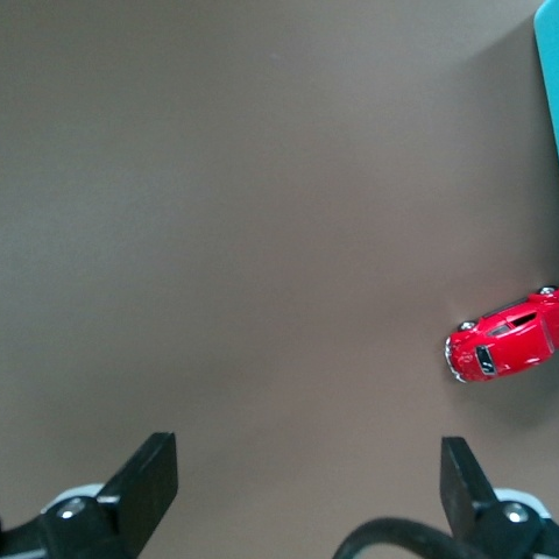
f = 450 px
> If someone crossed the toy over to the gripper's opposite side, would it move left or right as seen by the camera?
left
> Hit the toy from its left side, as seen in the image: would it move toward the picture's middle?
no
